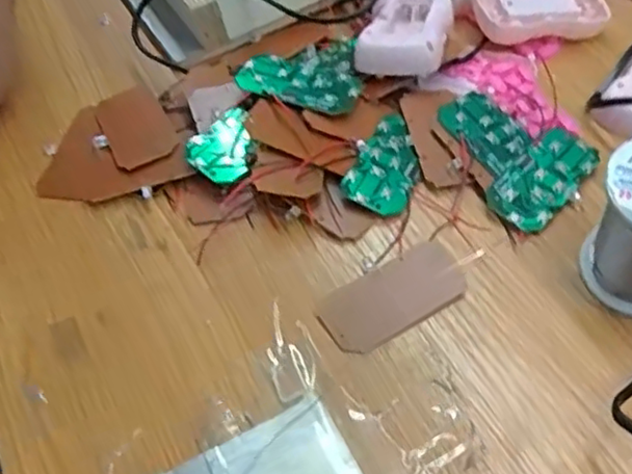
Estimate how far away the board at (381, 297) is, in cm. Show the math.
Opposite edges: (326, 333), (456, 260)
True size ≈ 7.6 cm
Apparent size = √((456 - 326)² + (333 - 260)²) = 149 px
Focal length ≈ 680 px
Distance = focal length × true size / apparent size = 680 × 7.6 / 149 = 34.7 cm
